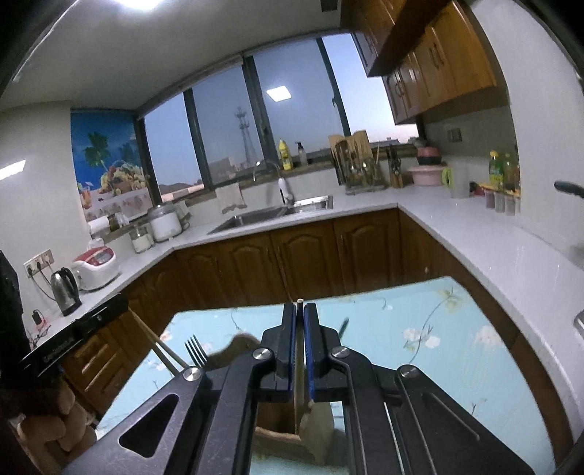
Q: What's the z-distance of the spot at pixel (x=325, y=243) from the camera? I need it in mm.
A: ~1222 mm
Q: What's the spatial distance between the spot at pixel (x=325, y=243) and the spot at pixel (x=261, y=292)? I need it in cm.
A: ~52.1 cm
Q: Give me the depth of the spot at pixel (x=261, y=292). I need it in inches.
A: ~55.4 in
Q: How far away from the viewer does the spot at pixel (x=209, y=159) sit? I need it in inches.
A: ~73.2 in
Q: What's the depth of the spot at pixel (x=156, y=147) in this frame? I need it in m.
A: ~1.847 m
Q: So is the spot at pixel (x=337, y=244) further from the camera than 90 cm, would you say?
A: yes
